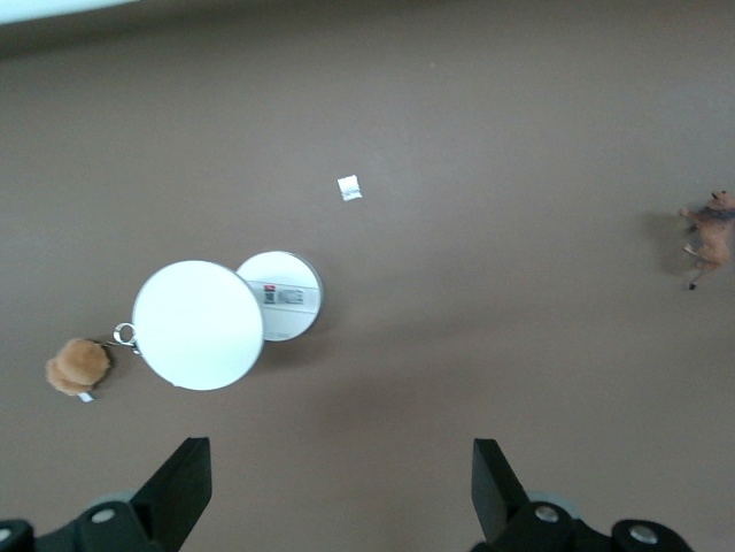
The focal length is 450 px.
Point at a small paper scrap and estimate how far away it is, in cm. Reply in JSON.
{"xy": [348, 184], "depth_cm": 59.3}
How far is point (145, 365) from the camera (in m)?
0.620
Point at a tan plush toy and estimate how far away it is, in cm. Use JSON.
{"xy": [80, 365], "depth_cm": 58.3}
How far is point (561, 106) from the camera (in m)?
0.581
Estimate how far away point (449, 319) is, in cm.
60.9
